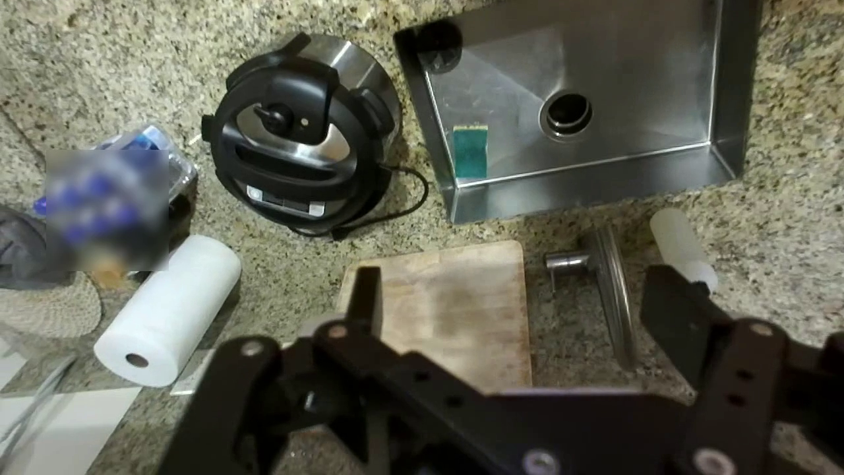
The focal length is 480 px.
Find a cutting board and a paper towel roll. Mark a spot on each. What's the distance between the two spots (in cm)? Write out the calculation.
Cutting board: at (452, 289), depth ≈ 92.8 cm
Paper towel roll: at (145, 347), depth ≈ 87.2 cm
Difference in the image plane ≈ 56.6 cm
Depth difference = 92.8 - 87.2 = 5.6 cm
Straight-line distance = √(difference in the image plane² + depth difference²) = √(56.6² + 5.6²) = 56.9 cm
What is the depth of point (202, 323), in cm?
98.2
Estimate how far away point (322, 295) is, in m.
1.126
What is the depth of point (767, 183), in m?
0.837
